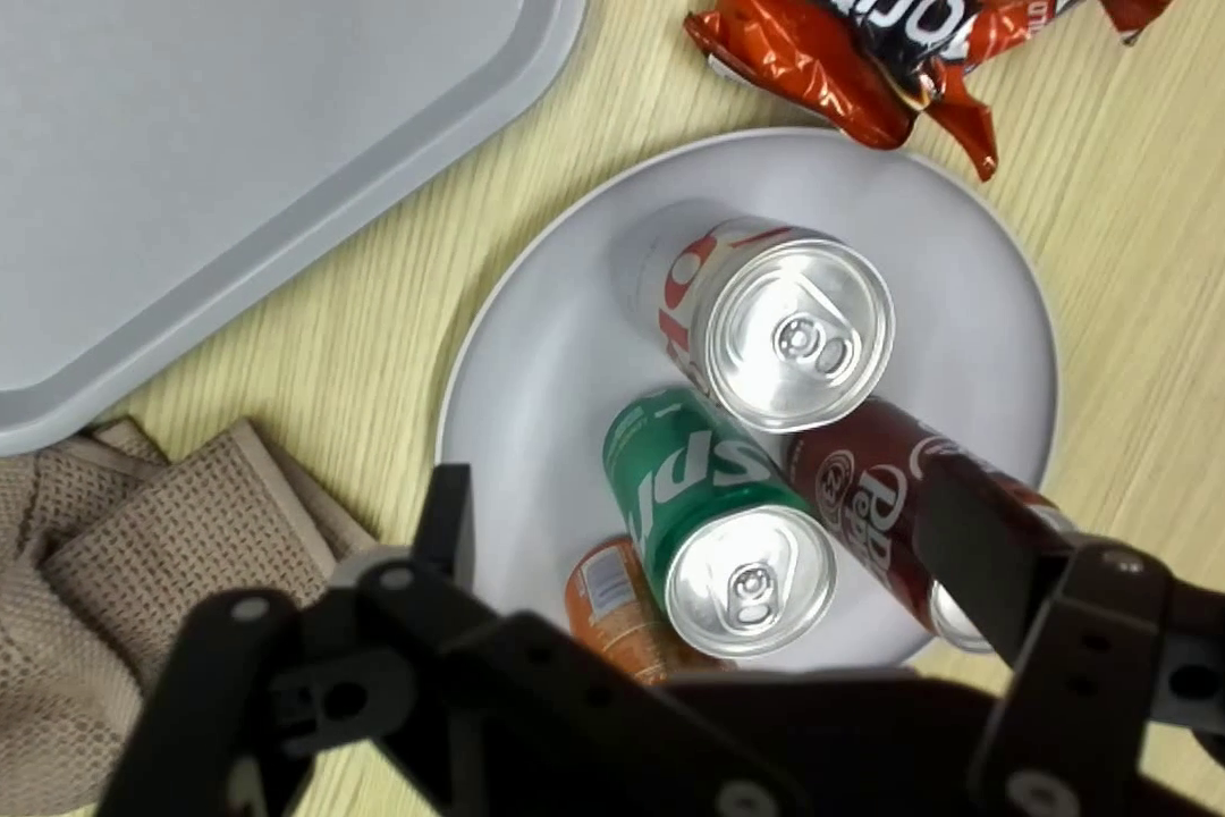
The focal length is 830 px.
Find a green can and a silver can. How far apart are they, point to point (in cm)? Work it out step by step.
Green can: at (732, 540), depth ≈ 24.5 cm
Silver can: at (757, 298), depth ≈ 22.3 cm
Difference across the image ≈ 6.9 cm
Depth difference = 24.5 - 22.3 = 2.2 cm
Total distance = sqrt(difference across the image^2 + depth difference^2) = sqrt(6.9^2 + 2.2^2) = 7.2 cm
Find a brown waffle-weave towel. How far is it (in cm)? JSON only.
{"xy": [1, 603], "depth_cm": 27.0}
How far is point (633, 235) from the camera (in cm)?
31.4
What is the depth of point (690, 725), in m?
0.077
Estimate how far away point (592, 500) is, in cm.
35.0
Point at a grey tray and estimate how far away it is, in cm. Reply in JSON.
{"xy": [96, 160], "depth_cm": 28.4}
